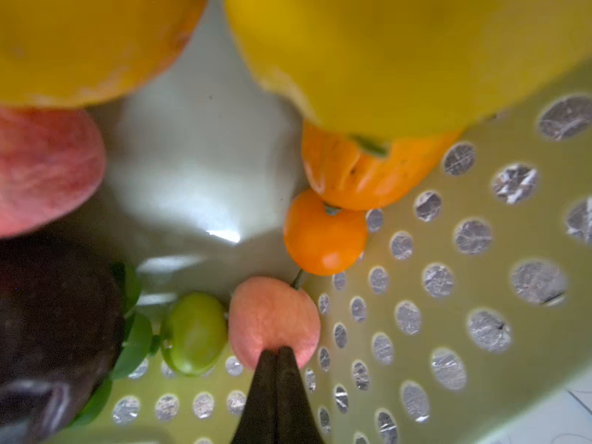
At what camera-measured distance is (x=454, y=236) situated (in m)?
0.074

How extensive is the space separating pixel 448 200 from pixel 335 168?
0.039 meters

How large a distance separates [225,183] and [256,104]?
0.096 feet

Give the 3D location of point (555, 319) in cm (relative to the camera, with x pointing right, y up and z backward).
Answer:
(5.3, -1.9, -5.5)

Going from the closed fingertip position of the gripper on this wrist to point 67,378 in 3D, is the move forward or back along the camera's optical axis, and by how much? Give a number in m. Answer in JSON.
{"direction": "back", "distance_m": 0.033}

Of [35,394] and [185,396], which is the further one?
[185,396]

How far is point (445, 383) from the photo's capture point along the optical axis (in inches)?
2.79

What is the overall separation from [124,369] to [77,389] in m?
0.026

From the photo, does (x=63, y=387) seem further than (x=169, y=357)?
No

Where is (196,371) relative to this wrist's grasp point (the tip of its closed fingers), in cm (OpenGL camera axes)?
(-3.3, -0.9, -0.7)

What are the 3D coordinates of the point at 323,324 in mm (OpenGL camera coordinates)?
(12, -44, -117)

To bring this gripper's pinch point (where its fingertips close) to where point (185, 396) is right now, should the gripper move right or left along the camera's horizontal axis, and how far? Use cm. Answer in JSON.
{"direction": "left", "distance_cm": 3.9}

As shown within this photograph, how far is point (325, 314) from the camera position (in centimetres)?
11.7

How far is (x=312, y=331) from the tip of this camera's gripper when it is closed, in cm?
1.9

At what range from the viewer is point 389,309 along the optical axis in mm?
89

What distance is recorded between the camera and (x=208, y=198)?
94 millimetres

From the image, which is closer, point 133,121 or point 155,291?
point 133,121

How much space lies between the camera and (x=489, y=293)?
6.6 cm

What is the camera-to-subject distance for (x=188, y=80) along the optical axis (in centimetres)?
7.3

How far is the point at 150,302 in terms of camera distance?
0.112 m

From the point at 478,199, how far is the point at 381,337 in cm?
5.1

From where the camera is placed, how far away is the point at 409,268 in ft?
0.280

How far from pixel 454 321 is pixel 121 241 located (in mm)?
116

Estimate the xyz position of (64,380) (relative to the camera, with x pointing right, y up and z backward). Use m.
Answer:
(-0.060, -0.039, -0.060)

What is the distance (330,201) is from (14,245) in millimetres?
86
